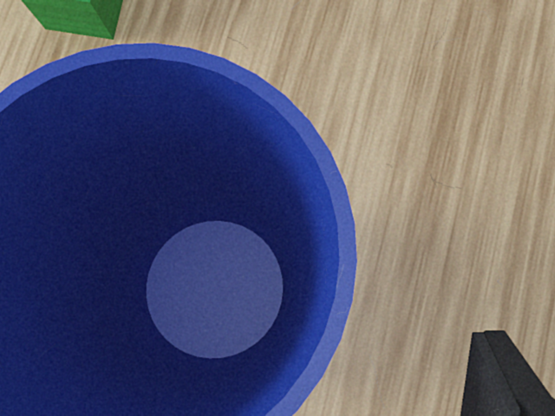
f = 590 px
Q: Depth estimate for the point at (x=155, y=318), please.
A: Approx. 8.0 inches
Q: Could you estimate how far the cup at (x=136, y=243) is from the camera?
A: Approx. 7.4 inches
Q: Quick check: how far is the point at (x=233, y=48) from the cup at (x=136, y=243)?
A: Approx. 3.4 inches
